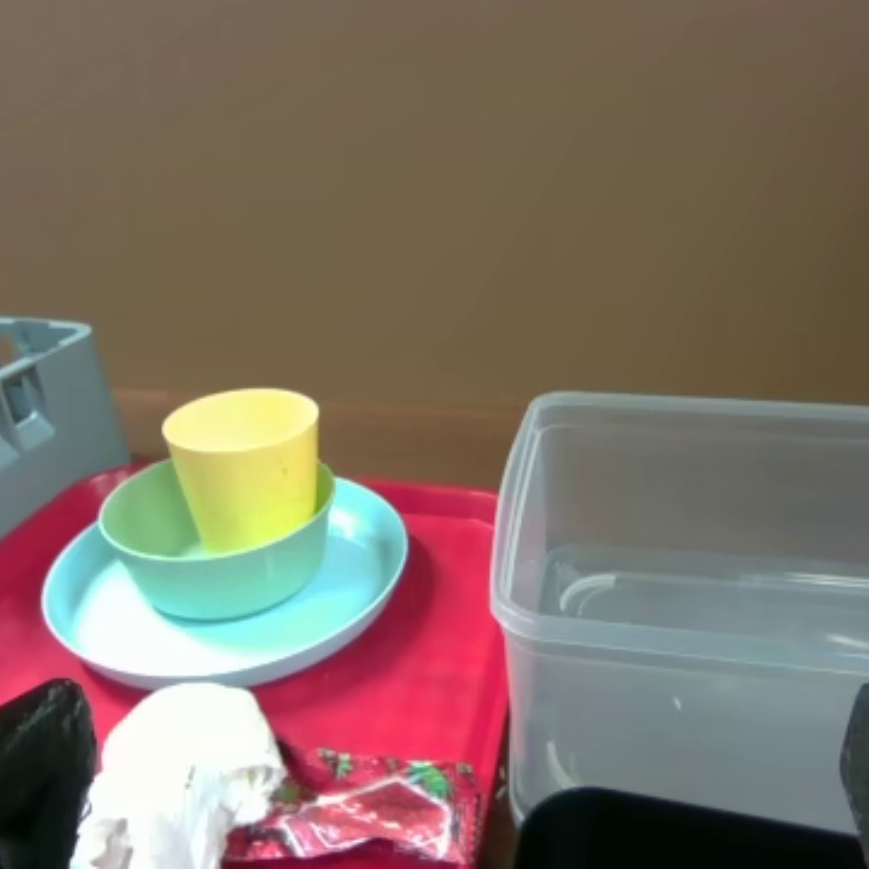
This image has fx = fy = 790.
1. fingertips to the pale green bowl near (211, 570) under 60 centimeters? (Y/N)
Y
